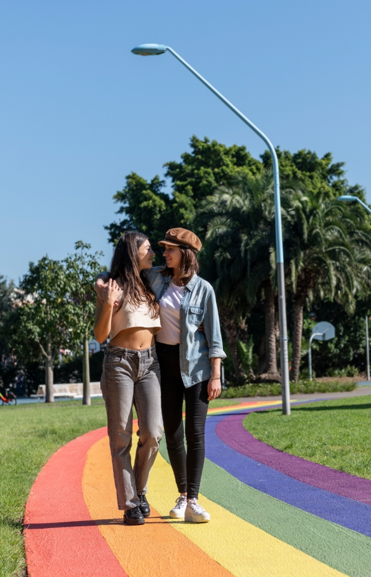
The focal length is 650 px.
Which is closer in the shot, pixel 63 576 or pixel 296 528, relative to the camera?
pixel 63 576

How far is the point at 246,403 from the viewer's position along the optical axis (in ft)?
69.6

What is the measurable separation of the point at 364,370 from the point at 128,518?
3955 cm

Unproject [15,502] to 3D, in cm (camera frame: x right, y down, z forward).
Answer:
(-135, 170, 518)

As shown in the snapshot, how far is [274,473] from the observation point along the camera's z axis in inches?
254

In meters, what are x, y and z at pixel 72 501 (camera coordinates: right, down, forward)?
(-0.92, 1.74, 5.30)

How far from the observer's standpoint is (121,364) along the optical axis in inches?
175

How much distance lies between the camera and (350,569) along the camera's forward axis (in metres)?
3.30

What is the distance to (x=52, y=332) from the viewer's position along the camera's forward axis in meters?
26.5

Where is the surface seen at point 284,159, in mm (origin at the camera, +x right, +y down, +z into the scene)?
(6444, -8379, 42156)

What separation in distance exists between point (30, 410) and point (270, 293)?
1220cm

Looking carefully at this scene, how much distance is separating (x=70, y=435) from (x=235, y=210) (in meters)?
20.2

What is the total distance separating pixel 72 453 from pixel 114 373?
4.41 meters

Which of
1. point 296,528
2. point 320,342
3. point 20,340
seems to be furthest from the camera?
point 320,342

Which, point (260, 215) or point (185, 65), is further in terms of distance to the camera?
point (260, 215)

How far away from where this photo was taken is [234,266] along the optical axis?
28.3 meters

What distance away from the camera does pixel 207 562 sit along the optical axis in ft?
11.5

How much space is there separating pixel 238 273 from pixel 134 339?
2386 cm

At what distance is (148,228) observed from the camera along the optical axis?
3981 cm

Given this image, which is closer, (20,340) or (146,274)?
(146,274)

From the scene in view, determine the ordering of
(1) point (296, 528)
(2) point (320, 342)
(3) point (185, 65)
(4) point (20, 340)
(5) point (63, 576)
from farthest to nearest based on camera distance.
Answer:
(2) point (320, 342) → (4) point (20, 340) → (3) point (185, 65) → (1) point (296, 528) → (5) point (63, 576)

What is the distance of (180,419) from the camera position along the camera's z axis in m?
4.72

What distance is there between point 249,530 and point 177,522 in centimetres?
56
